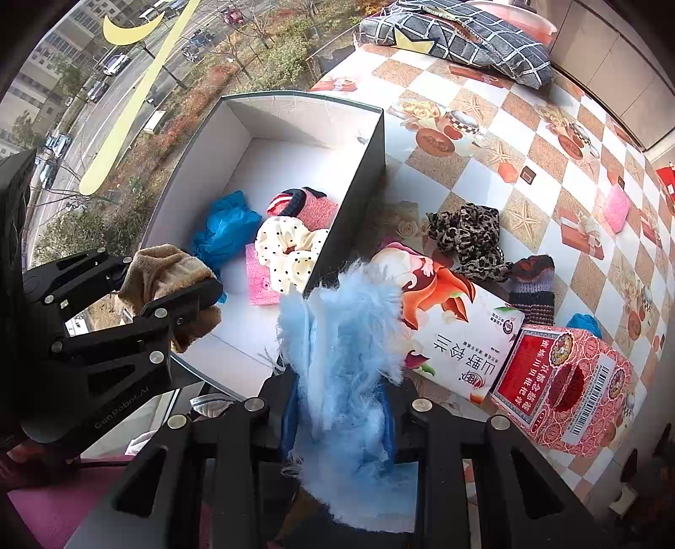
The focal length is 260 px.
What's the difference between how far the point at [514, 387] is and how far the point at [309, 345] is from the camera?
Options: 10.2in | 2.6in | 20.1in | 5.2in
2.6in
Estimate the real-world distance between the point at [307, 219] and the worktop near [527, 139].
Options: 13.1in | 25.9in | 18.4in
13.1in
Which one is farther, camera-wise: the worktop near [527, 139] or the point at [431, 357]?
Options: the point at [431, 357] | the worktop near [527, 139]
the worktop near [527, 139]
Give the depth of the point at [154, 243] relative to the camera.
Options: 14.9in | 9.3in
9.3in
